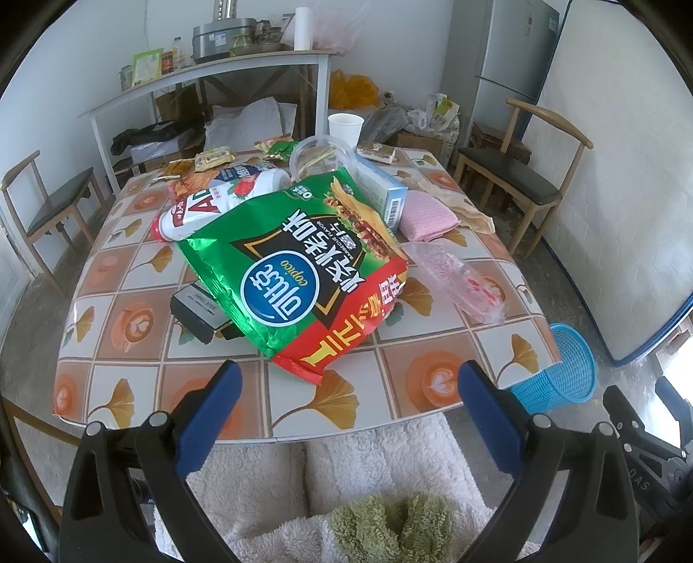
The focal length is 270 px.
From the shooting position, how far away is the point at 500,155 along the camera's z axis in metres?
0.927

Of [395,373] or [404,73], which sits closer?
[395,373]

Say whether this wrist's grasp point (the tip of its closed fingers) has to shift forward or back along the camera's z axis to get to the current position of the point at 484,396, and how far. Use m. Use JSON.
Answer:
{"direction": "back", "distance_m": 0.049}

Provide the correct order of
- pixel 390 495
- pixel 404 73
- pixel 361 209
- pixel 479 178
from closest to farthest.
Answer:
pixel 390 495
pixel 361 209
pixel 479 178
pixel 404 73

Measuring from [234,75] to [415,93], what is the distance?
1443 mm

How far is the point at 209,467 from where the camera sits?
0.574 feet

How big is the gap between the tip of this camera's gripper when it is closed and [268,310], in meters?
0.082

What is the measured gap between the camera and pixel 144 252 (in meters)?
0.292

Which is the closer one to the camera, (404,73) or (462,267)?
(462,267)

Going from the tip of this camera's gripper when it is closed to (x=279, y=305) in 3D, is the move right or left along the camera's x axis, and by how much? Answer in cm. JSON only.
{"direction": "left", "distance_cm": 4.9}

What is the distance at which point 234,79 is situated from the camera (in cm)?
137.4

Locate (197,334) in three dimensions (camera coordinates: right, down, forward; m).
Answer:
(-0.129, 0.038, 0.203)

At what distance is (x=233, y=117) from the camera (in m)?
1.151

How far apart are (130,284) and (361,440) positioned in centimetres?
32.2

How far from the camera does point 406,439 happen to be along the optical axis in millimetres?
211

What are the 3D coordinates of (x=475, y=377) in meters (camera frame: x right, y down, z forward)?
(0.049, 0.033, 0.091)

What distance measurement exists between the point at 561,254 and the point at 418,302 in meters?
1.404

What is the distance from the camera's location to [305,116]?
1420mm

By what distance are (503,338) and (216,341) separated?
0.946ft

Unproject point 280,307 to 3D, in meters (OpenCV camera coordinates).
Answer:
(-0.048, 0.011, 0.187)

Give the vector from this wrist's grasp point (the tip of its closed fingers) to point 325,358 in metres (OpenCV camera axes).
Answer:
(-0.016, 0.015, 0.060)

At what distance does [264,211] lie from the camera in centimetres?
21.7

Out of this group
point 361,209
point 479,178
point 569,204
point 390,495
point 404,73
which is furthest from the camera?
point 404,73

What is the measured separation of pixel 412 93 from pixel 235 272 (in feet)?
7.580

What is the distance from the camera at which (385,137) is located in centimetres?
131.3

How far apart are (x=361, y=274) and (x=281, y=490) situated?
0.698 ft

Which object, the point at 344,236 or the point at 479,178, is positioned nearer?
the point at 344,236
